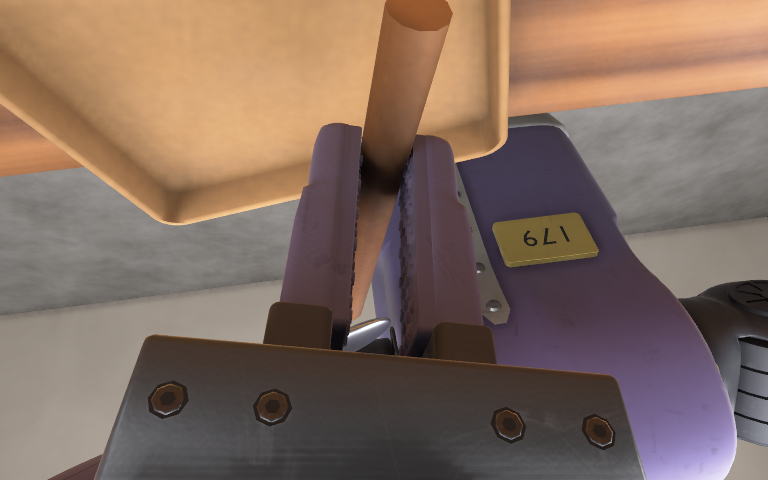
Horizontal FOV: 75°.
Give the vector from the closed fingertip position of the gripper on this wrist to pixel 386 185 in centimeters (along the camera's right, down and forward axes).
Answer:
(0.1, 0.8, -0.5)

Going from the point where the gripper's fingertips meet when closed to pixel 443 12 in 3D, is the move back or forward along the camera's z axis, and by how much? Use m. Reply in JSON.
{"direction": "back", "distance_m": 0.040}

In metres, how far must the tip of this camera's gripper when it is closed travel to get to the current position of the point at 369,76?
0.078

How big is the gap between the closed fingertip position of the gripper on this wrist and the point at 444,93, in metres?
0.093

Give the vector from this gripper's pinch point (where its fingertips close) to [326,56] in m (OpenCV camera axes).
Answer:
(-0.021, -0.045, 0.055)

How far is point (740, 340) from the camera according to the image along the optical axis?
30.9cm

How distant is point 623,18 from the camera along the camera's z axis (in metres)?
0.191

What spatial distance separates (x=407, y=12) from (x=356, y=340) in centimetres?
15.9

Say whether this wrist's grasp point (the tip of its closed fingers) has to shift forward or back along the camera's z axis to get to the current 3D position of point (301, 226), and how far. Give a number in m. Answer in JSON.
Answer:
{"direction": "back", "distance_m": 0.031}

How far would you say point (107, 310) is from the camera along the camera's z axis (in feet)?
7.478

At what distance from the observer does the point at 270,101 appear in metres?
0.200

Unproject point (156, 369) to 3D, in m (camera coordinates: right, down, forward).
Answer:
(-0.030, 0.017, 0.065)

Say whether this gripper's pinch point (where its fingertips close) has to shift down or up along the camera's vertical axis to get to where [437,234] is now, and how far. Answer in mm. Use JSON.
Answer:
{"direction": "down", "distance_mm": 21}

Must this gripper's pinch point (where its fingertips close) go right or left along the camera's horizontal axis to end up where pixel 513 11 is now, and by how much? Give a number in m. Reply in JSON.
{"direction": "right", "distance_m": 0.047}

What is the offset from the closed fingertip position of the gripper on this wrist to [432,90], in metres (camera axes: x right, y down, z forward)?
(0.020, -0.040, 0.078)

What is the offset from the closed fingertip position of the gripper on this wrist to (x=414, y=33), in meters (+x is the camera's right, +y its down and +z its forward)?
(0.006, -0.013, -0.043)

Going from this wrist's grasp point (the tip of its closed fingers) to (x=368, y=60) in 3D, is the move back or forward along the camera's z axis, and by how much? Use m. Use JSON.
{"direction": "forward", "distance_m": 0.059}

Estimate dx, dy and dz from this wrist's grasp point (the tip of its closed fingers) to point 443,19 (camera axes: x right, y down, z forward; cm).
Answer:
(1.1, -1.6, -4.1)
